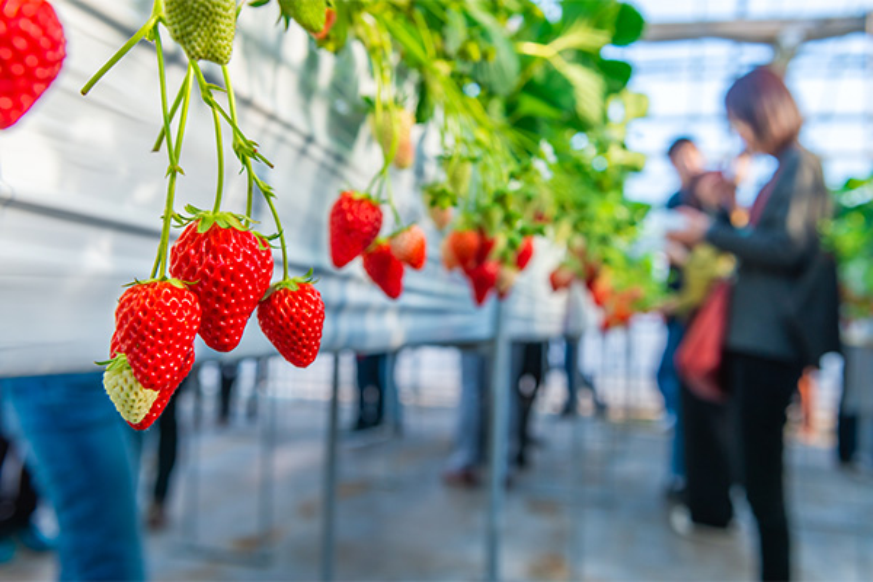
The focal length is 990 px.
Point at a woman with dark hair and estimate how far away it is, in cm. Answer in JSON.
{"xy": [767, 296], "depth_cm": 270.1}
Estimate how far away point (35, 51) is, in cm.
85.9
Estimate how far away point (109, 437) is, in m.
1.77
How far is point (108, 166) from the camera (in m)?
1.14
